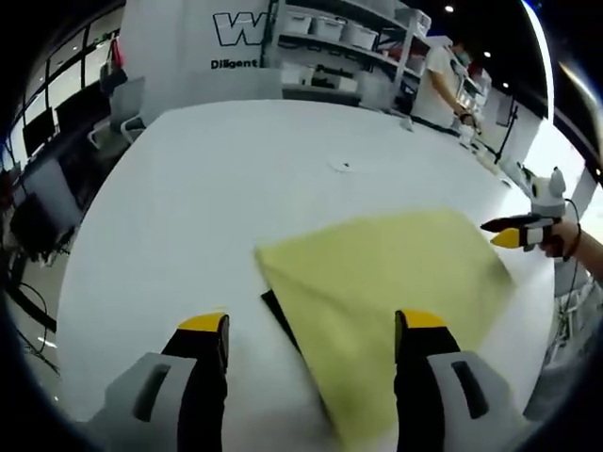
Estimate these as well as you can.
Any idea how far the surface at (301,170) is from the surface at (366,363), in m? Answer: 0.281 m
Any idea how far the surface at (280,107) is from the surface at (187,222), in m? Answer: 0.593 m
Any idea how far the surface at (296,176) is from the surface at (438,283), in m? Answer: 0.251 m
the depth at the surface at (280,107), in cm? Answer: 62.4 cm
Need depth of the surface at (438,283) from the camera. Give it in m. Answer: 0.192 m
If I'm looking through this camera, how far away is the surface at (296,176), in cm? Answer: 30.2 cm
